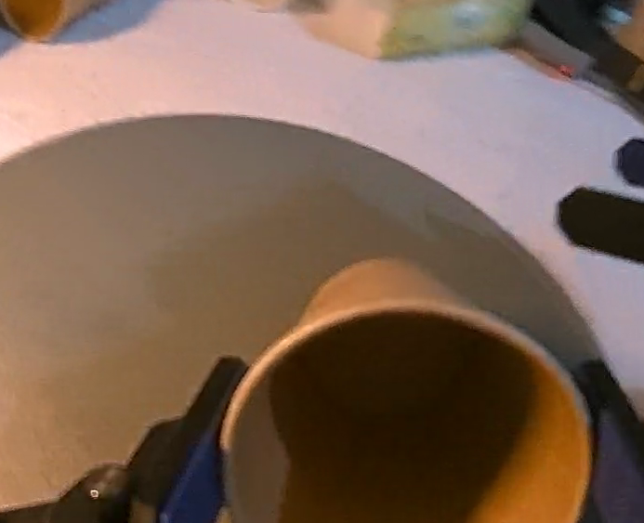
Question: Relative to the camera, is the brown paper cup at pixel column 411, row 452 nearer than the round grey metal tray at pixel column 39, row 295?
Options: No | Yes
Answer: Yes

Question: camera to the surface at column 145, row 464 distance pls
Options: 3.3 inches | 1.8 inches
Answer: 3.3 inches

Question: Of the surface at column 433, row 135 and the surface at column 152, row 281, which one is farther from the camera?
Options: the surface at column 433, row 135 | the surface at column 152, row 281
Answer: the surface at column 433, row 135

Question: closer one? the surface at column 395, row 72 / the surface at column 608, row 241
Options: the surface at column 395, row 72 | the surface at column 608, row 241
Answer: the surface at column 608, row 241

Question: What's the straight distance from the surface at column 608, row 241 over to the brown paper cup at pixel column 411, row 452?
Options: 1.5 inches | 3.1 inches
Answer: 3.1 inches

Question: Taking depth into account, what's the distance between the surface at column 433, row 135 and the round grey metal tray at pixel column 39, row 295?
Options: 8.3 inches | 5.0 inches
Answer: 8.3 inches

